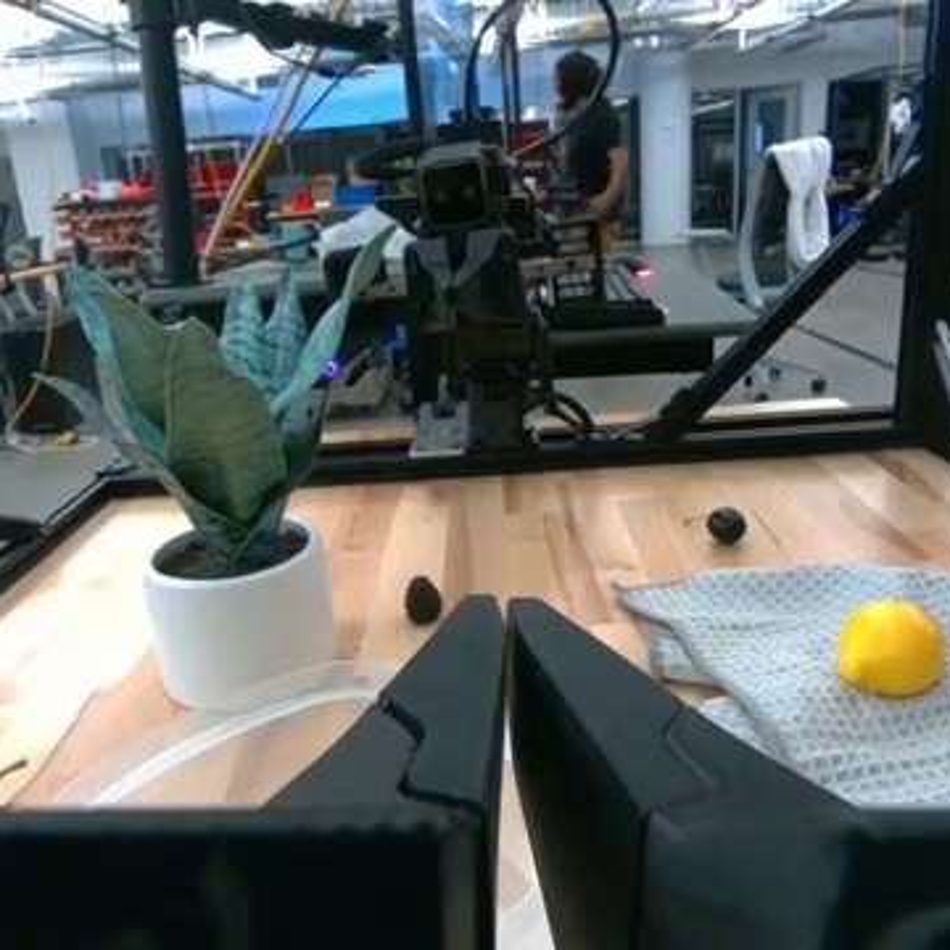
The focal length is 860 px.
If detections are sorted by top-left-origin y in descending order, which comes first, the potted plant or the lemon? the lemon
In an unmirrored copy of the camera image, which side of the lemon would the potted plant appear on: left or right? left
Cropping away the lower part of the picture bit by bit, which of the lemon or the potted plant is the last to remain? the potted plant
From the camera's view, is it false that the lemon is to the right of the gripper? no
